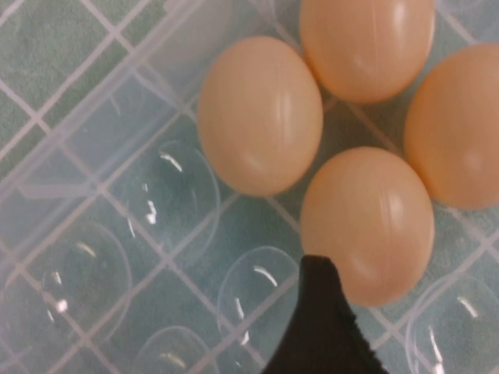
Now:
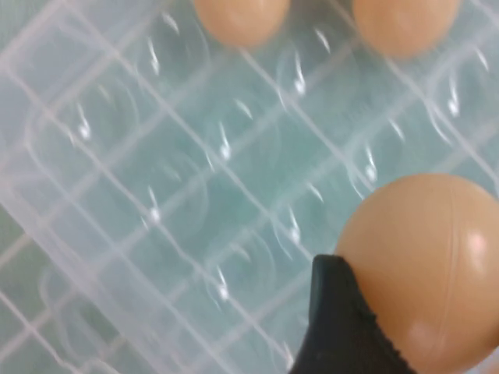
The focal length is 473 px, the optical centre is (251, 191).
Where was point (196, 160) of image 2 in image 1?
[204, 328]
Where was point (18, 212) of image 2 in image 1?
out of view
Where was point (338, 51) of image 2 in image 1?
hidden
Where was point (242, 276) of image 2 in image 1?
out of view
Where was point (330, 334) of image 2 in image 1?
on the gripper
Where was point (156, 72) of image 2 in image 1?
[156, 218]
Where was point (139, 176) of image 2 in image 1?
[132, 347]
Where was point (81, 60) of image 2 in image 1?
[63, 202]
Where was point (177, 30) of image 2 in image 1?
[182, 168]
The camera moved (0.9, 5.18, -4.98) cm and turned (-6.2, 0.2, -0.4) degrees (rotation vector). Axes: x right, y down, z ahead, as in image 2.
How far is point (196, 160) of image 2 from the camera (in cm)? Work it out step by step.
Match in image 1: (204, 328)
Lens distortion: small
Corrected for the turn = (204, 328) rotated by (6.2, -0.2, 0.4) degrees = (203, 274)
Disparity in y = 274 - 160 = 114 px
Pixels from centre = 274 - 191 = 83 px
Depth = (focal length × move down - pixels from centre × move ahead) / disparity = (473 × 5.18 - 83 × (-4.98)) / 114 = (2450.14 - (-413.34)) / 114 = 2863.48 / 114 = 25.1 cm
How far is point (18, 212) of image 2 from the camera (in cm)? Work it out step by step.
Match in image 1: out of view, so can't triangulate
Depth ≈ 27.1 cm
